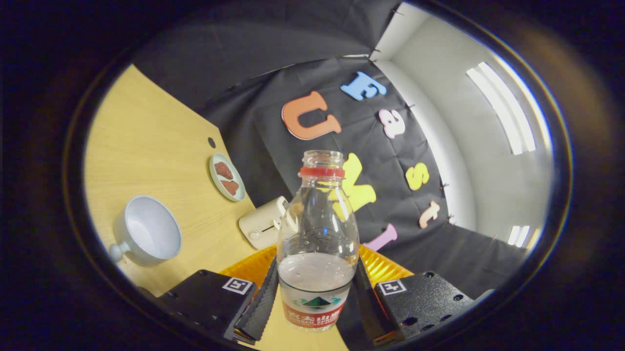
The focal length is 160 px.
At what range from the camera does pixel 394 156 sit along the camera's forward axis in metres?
1.00

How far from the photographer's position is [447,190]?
121.8 cm

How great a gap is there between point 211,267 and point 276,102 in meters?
0.93

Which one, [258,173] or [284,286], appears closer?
[284,286]

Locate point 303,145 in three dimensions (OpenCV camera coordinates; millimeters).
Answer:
(-75, -226, 843)

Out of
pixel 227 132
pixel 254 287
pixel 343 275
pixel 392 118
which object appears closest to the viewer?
pixel 254 287

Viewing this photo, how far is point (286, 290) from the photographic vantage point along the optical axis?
9.1cm

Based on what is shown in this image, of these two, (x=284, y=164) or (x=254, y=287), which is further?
(x=284, y=164)

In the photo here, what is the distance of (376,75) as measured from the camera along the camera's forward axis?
1006mm

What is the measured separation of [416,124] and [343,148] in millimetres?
798

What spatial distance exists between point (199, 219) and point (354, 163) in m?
0.83

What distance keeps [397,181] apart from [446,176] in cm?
78.3

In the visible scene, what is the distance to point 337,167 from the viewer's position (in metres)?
0.11

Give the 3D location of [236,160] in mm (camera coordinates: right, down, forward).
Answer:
(-416, -126, 747)

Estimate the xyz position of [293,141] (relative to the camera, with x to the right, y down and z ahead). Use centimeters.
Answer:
(-12.6, -24.5, 82.9)

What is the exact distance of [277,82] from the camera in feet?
2.56

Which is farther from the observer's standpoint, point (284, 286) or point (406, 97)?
point (406, 97)

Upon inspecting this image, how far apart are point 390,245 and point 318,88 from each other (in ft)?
4.34

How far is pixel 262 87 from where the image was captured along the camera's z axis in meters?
0.77

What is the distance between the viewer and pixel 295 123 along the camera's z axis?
32.86 inches

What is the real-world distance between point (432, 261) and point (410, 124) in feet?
4.21

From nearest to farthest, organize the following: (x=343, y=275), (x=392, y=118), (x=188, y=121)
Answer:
(x=343, y=275), (x=188, y=121), (x=392, y=118)

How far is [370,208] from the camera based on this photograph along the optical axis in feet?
3.08
